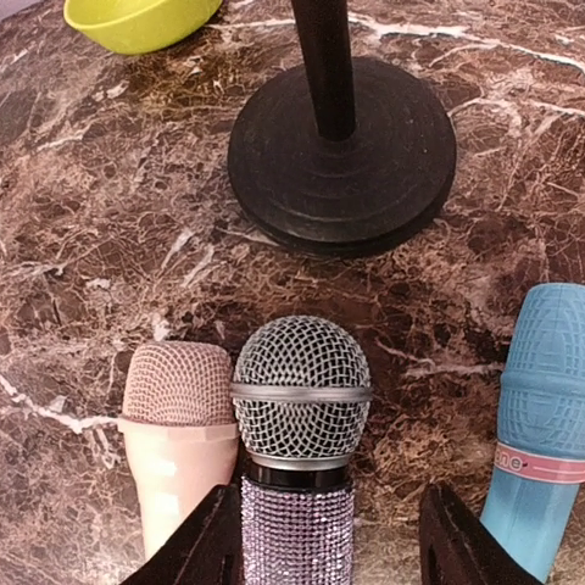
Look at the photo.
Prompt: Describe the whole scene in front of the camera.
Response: Three microphones lie on a brown marbled surface: a pale pink one, one with a silver mesh head and a sparkly handle, and a blue one on the right. Behind them stands a round black base with a post, and part of a yellow-green bowl shows at the top left. Two dark gripper fingers reach in from the bottom edge.

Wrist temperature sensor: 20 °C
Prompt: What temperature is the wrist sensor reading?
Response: 20 °C

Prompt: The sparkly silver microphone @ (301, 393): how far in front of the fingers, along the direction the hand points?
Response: 0.041 metres

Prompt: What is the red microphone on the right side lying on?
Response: The microphone on the right is blue, and it's lying on a brown marbled surface.

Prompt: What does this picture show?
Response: It shows a gripper over a marbled surface with three microphones, a round black base with a post, and part of a yellow-green bowl.

